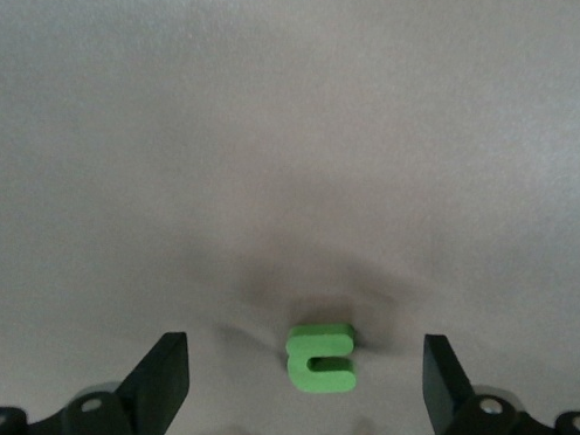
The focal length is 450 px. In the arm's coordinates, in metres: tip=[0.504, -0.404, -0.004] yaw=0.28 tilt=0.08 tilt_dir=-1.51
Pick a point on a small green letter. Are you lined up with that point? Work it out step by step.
Small green letter: pixel (320, 358)
Going straight down, the gripper lands at: (305, 364)
Gap right in the picture ≈ 0.005 m
Gap up in the picture ≈ 0.001 m
Picture right, in the arm's axes = (cos(yaw), sin(yaw)) = (cos(0.28), sin(0.28)) = (0.961, 0.276)
Picture up, in the arm's axes = (-sin(yaw), cos(yaw)) = (-0.276, 0.961)
Move = gap right · picture right + gap up · picture up = 0.005 · (0.961, 0.276) + 0.001 · (-0.276, 0.961) = (0.005, 0.002) m
Target = tip + move = (0.504, -0.404) + (0.005, 0.002) = (0.509, -0.402) m
Length of the move = √(0.005² + 0.002²) = 0.005 m
Lined up (within 0.02 m)? 0.005 < 0.02, so yes
